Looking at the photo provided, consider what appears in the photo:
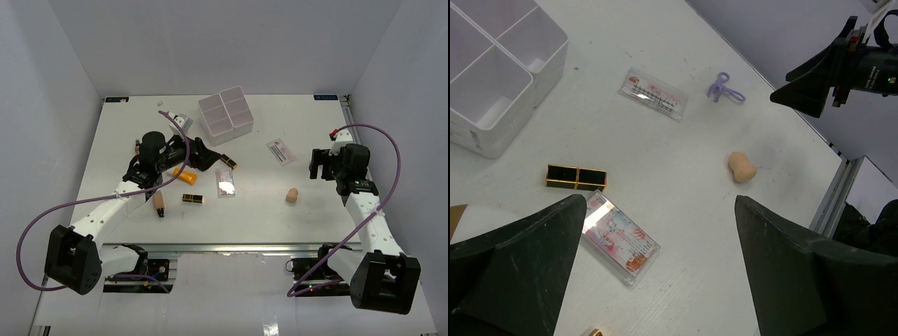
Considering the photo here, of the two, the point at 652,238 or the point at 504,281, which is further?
the point at 652,238

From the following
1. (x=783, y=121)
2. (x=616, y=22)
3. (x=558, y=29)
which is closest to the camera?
(x=558, y=29)

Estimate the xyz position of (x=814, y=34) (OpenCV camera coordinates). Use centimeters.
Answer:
(32.5, -30.3, 60.6)

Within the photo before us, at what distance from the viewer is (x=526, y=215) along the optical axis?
0.329m

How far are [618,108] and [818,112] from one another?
305 millimetres

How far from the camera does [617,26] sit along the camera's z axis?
1.766ft

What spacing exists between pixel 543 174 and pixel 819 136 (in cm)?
61.2

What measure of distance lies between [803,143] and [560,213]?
0.612 m

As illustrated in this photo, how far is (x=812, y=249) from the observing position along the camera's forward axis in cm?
7.5

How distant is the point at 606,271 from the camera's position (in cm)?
33.7

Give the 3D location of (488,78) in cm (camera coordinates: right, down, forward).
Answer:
(-21.5, -11.0, 32.3)

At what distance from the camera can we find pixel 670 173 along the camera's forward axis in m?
0.439

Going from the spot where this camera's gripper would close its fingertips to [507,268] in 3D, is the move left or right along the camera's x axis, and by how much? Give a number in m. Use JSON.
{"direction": "left", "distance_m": 0.043}

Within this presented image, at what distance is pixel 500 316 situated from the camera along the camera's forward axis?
0.258 feet

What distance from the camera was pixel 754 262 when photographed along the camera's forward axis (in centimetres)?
11.6

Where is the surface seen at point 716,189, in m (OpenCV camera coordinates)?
(0.080, 0.031, 0.462)

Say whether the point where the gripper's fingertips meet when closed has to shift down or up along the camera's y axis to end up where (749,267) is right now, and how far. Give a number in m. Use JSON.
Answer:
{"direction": "down", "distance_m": 0.027}

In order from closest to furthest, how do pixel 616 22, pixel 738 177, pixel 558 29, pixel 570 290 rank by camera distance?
pixel 570 290, pixel 558 29, pixel 738 177, pixel 616 22

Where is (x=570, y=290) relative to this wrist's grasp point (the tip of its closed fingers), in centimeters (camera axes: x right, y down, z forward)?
(-10.8, 12.0, 16.3)

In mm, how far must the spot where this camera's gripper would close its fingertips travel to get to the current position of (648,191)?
261

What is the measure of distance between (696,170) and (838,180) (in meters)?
0.373

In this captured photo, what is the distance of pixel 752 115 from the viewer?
0.585 meters

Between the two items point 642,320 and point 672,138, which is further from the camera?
point 672,138

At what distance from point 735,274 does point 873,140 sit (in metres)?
0.513

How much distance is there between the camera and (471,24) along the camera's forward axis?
29.2 centimetres

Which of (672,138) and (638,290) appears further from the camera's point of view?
(672,138)

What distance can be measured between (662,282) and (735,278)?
11.7cm
